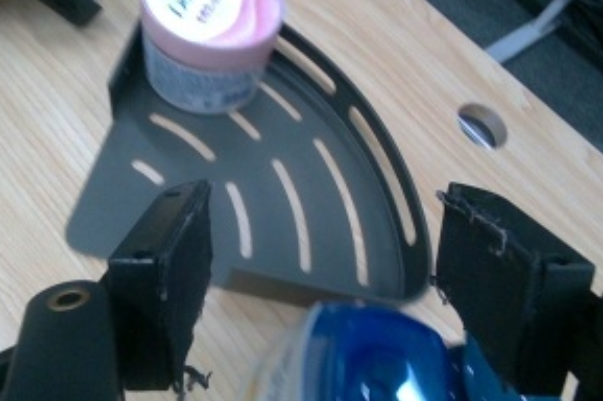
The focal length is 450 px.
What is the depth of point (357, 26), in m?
0.43
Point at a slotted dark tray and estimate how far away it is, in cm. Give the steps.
Pixel: (295, 157)
Opposite edges: (115, 122), (417, 197)
Size in the image = √((417 - 115)² + (197 - 122)²) = 311 px
Physical size ≈ 21.5 cm
Depth = focal length × physical size / size in the image = 450 × 21.5 / 311 = 31.1 cm
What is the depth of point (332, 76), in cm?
34.7
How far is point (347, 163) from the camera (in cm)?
35.0
